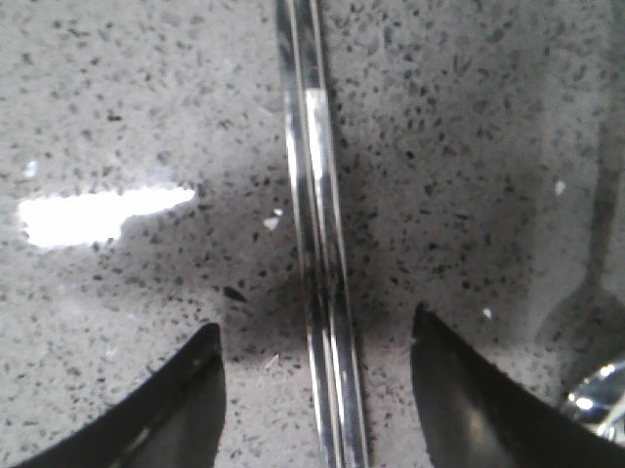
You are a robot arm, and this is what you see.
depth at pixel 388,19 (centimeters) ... 11
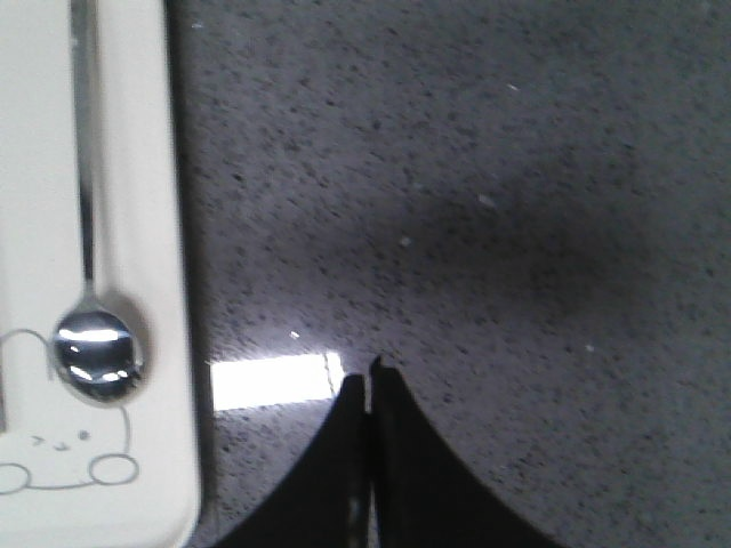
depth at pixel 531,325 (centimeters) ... 24
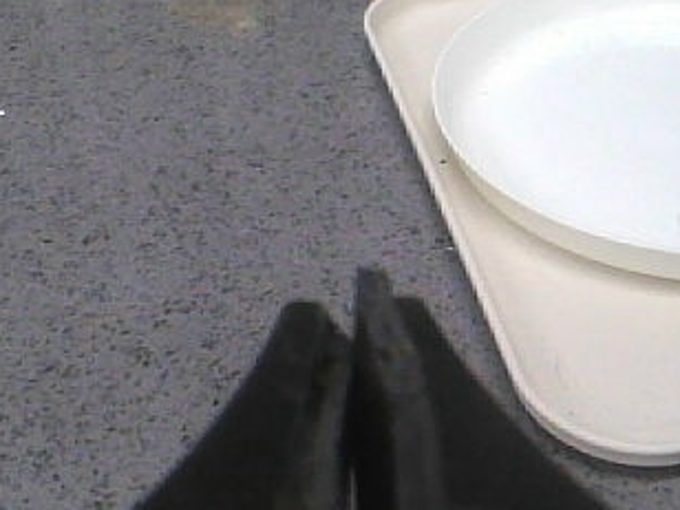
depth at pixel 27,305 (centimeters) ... 36
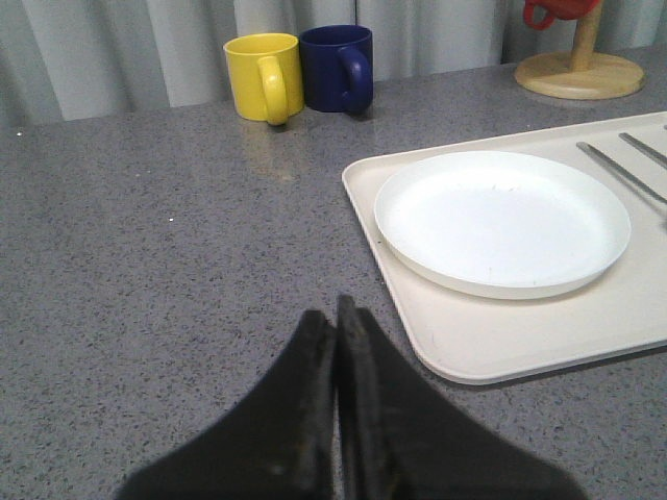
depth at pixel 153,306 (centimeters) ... 36
